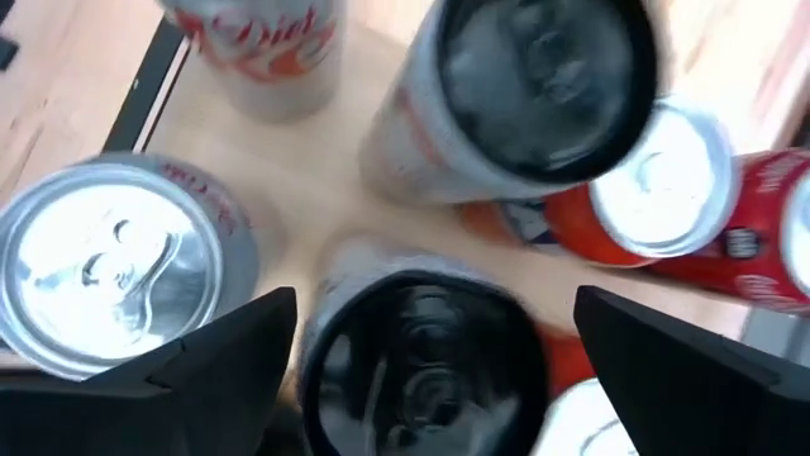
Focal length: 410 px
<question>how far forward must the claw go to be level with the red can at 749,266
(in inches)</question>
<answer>1.7in in the pointing direction.</answer>
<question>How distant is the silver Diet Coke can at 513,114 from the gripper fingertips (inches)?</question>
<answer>Close to 2.0in.</answer>
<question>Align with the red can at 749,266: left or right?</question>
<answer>Right for the red can at 749,266.</answer>
